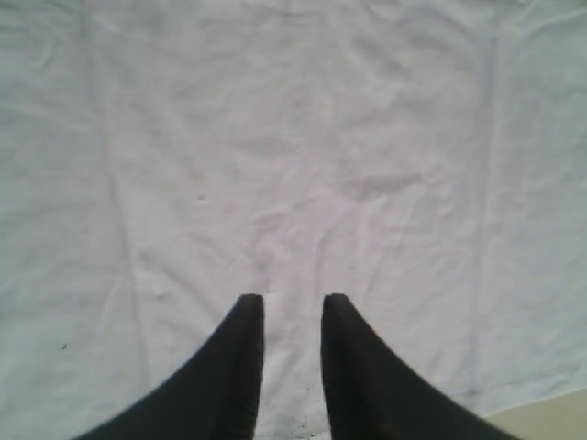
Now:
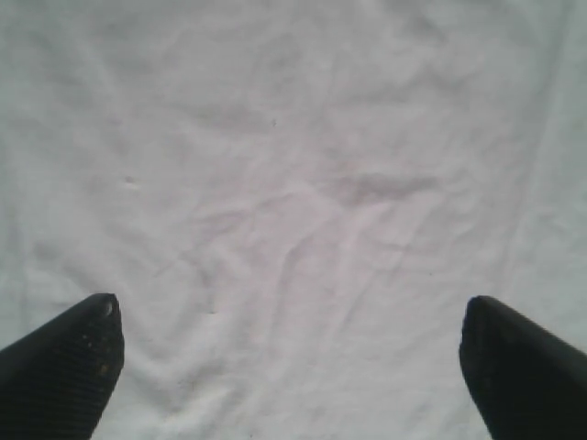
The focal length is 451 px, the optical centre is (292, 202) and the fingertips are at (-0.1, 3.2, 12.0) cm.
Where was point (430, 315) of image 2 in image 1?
[431, 280]
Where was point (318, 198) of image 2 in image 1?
[335, 197]
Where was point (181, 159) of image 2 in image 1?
[236, 179]
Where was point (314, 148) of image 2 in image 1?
[328, 161]
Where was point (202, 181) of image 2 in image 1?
[252, 194]
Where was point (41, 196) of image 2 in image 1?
[142, 216]
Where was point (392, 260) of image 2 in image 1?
[396, 239]
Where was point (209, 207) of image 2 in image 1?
[258, 212]
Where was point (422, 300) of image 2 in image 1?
[423, 268]
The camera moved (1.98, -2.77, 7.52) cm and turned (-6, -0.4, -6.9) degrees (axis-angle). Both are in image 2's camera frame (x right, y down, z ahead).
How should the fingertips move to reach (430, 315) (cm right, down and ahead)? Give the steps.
In image 1: (431, 280)
Lens distortion: small
With the camera's turn undone = (431, 280) rotated by (6, 0.4, 6.9) degrees = (425, 248)
Parallax in y = 248 - 315 = -67 px
Pixels from centre = 248 - 202 = 46 px
Depth = (focal length × move down - pixels from centre × move ahead) / parallax = (451 × (-2.77) - 46 × 7.52) / (-67) = (-1249.27 - 345.92) / (-67) = -1595.19 / (-67) = 23.8 cm
Right of the camera = (x - centre x) × depth / focal length = (430 - 292) × 23.8 / 451 = 7.3 cm
Down from the camera = (y - centre y) × depth / focal length = (315 - 202) × 23.8 / 451 = 6.0 cm
Offset = (right, down, depth) - fingertips = (7.3, 6.0, 23.8) - (-0.1, 3.2, 12.0) = (7.4, 2.8, 11.8) cm
Would closing now pinch that exact spot? no
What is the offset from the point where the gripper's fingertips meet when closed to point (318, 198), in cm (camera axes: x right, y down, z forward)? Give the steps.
In image 1: (335, 197)
Lens distortion: small
With the camera's turn undone = (335, 197) rotated by (6, 0.4, 6.9) degrees = (342, 155)
Parallax in y = 155 - 198 = -43 px
Pixels from centre = 155 - 202 = -47 px
Depth = (focal length × move down - pixels from centre × move ahead) / parallax = (451 × (-2.77) - (-47) × 7.52) / (-43) = (-1249.27 - (-353.44)) / (-43) = -895.83 / (-43) = 20.8 cm
Right of the camera = (x - centre x) × depth / focal length = (318 - 292) × 20.8 / 451 = 1.2 cm
Down from the camera = (y - centre y) × depth / focal length = (198 - 202) × 20.8 / 451 = -0.2 cm
Offset = (right, down, depth) - fingertips = (1.2, -0.2, 20.8) - (-0.1, 3.2, 12.0) = (1.3, -3.4, 8.8) cm
Would closing now pinch that exact spot? no
